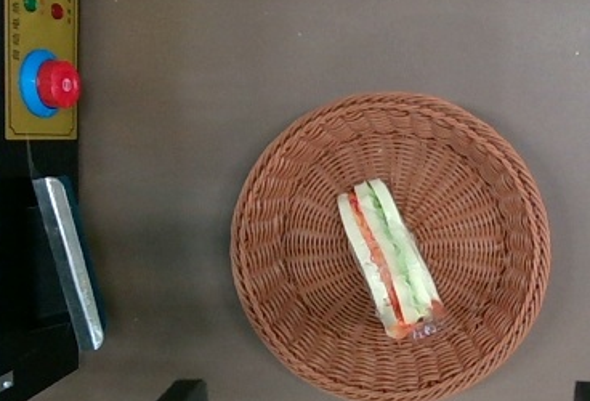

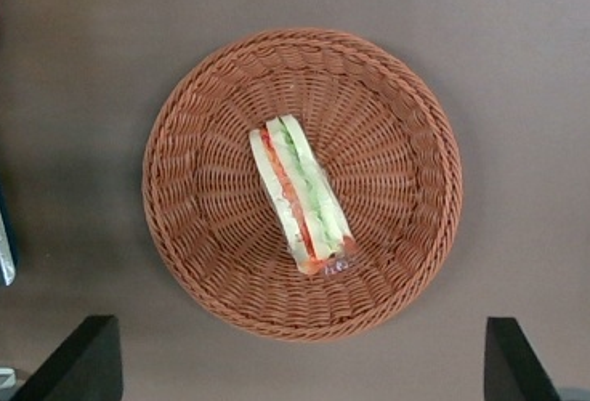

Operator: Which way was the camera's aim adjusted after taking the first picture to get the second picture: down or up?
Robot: down
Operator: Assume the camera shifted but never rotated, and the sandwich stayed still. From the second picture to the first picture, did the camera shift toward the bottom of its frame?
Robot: no
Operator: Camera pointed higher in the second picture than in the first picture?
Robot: no
